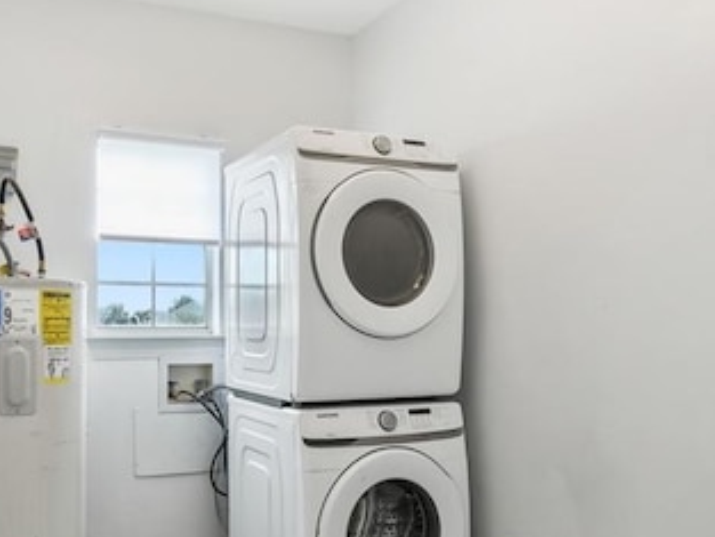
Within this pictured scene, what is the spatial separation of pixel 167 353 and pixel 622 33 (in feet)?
6.37

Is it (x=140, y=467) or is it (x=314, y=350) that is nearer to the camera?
(x=314, y=350)

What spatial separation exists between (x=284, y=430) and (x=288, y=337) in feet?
1.01

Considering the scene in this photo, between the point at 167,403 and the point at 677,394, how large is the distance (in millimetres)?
1841

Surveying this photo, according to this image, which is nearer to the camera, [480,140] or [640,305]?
[640,305]

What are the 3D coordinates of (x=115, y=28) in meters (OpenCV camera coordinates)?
(-1.02, -1.00, 2.86)

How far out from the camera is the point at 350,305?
2279 millimetres

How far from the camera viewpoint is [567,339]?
2262mm

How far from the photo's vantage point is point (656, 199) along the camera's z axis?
80.6 inches

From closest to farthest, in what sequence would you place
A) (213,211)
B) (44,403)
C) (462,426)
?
(44,403) < (462,426) < (213,211)

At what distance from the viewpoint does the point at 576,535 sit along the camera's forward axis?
2.17 m

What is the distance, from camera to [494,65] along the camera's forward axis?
262 centimetres

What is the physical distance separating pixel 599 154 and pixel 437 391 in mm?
896

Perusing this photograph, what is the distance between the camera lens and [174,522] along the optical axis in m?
2.77

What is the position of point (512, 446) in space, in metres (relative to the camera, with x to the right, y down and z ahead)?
(0.50, 0.61, 2.42)

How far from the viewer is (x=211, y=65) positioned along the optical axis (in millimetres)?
3067

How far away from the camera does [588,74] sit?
2.26 metres

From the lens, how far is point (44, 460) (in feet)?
6.53

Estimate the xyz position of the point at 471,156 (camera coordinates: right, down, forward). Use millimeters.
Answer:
(392, -398, 2698)

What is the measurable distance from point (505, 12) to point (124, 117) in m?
1.50

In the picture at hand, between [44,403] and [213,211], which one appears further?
[213,211]

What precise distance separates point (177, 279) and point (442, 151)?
1.22 meters

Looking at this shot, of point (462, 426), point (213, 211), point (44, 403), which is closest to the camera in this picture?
point (44, 403)
